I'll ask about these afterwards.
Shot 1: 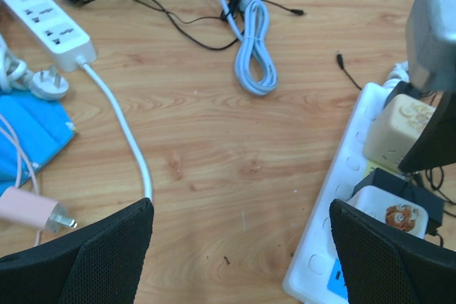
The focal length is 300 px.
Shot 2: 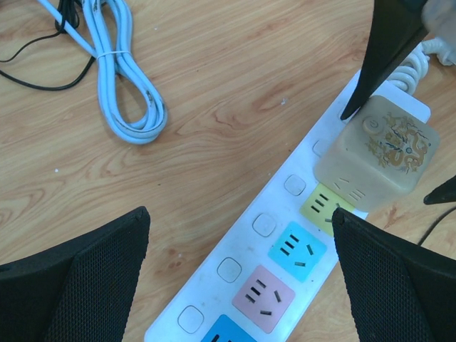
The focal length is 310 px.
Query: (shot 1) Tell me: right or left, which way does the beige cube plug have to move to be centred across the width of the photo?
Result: left
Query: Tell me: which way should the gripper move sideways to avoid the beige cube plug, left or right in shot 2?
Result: left
